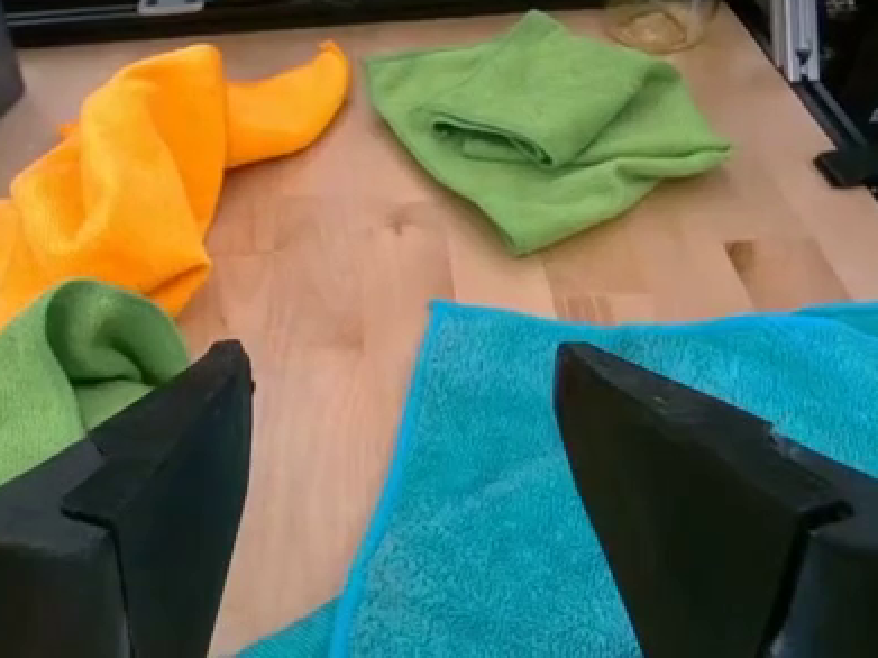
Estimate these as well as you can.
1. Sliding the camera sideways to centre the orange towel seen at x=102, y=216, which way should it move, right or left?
left
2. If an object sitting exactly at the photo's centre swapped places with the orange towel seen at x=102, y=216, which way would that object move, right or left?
left
